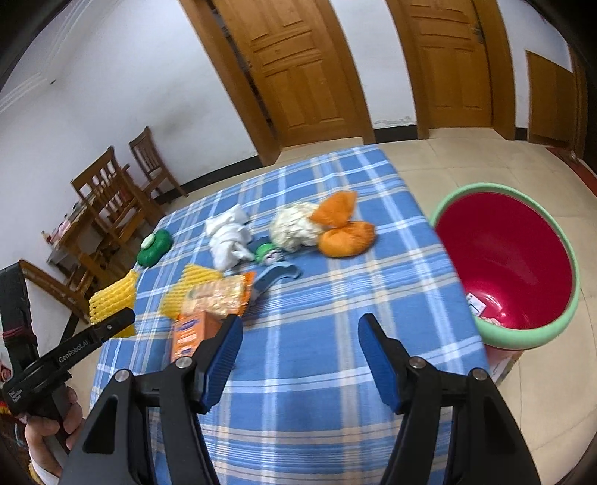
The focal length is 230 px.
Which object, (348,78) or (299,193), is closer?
(299,193)

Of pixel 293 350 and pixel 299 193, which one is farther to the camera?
pixel 299 193

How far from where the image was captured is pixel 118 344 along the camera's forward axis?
28.6 cm

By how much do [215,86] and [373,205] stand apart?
1838 mm

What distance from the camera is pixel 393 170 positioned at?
31.8 cm

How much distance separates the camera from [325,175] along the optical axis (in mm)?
370

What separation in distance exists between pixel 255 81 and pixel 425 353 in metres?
2.223

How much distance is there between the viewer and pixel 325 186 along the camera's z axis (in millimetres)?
347

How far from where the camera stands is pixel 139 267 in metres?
0.417

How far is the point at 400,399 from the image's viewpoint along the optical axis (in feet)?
0.201

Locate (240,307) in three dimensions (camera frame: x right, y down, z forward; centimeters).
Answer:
(-5.6, 4.6, 21.0)

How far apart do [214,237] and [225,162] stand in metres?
1.955

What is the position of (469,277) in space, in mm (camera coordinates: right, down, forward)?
(349, 36, 376)

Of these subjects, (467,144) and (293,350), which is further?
(467,144)

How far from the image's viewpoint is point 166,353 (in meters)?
0.242

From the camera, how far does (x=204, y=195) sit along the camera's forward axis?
6.656 feet

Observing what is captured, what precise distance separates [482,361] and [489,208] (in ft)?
0.878
